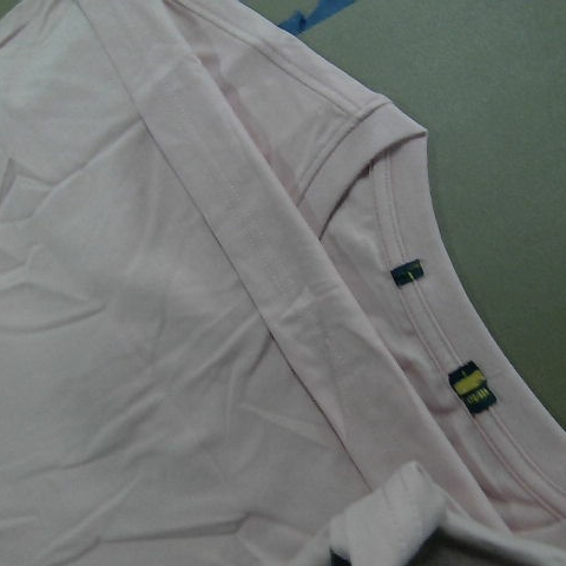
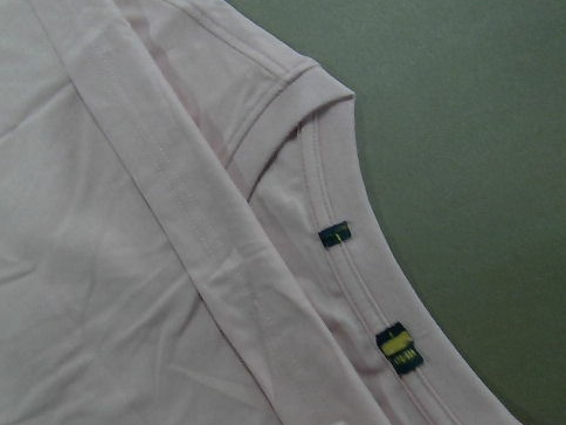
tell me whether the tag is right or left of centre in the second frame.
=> right
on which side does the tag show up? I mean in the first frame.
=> right
